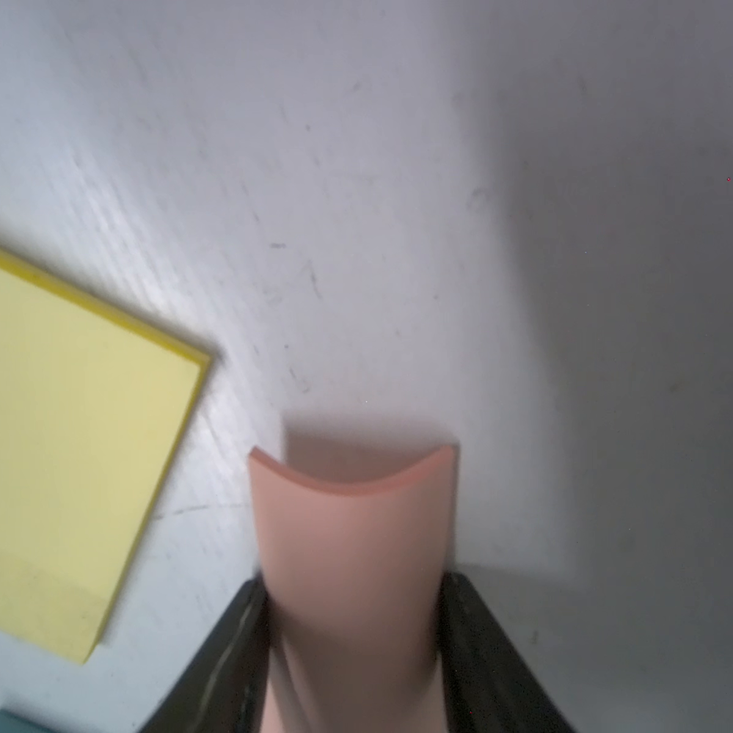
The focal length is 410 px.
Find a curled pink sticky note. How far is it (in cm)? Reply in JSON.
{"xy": [340, 594], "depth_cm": 7.6}
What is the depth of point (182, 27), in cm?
6.1
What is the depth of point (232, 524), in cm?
7.9
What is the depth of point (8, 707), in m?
0.092
